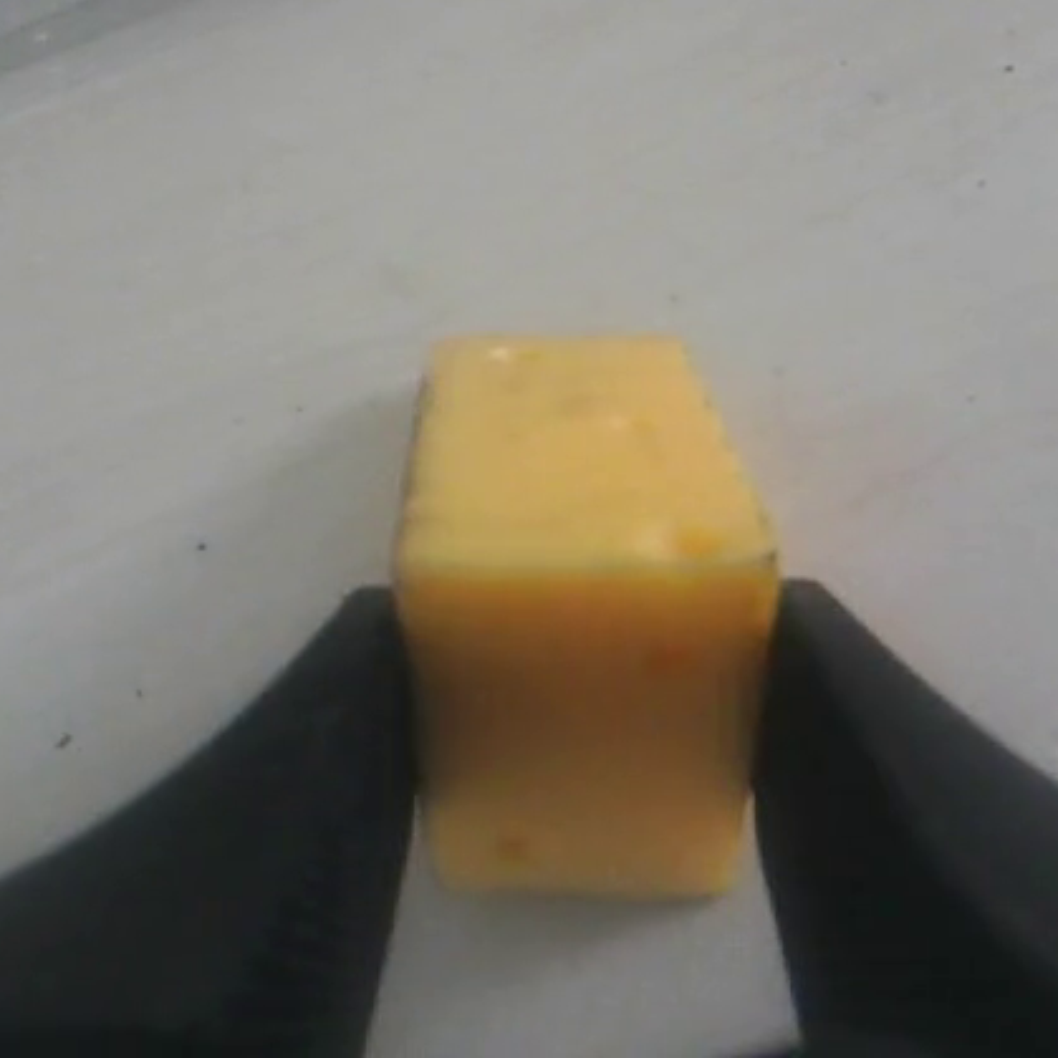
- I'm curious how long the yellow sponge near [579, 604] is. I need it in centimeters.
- 6.3 centimeters.
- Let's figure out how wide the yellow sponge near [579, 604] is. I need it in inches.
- 1.3 inches.
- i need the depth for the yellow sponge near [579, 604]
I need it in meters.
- 0.107 meters.
